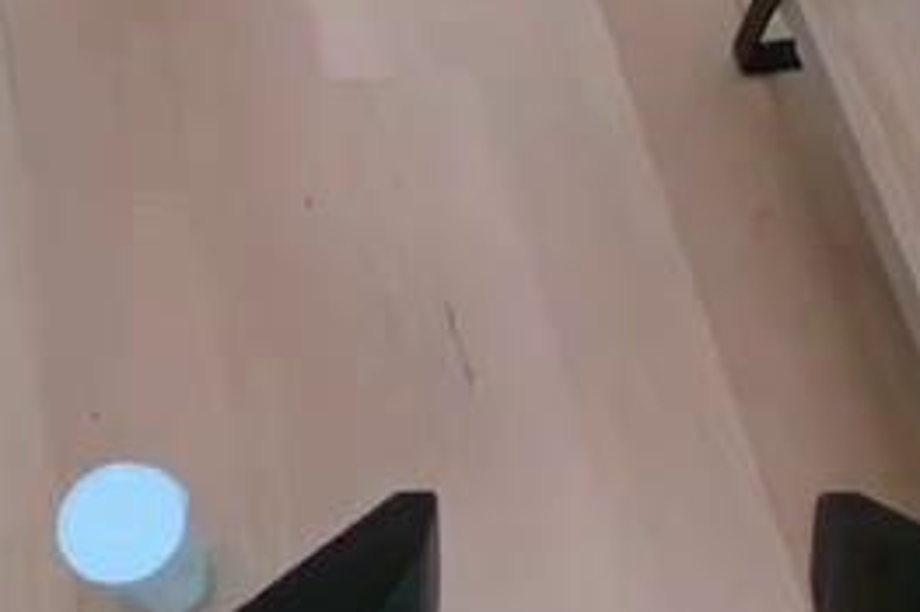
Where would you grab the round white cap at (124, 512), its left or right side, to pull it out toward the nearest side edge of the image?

left

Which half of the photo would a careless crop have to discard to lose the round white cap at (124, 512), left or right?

left

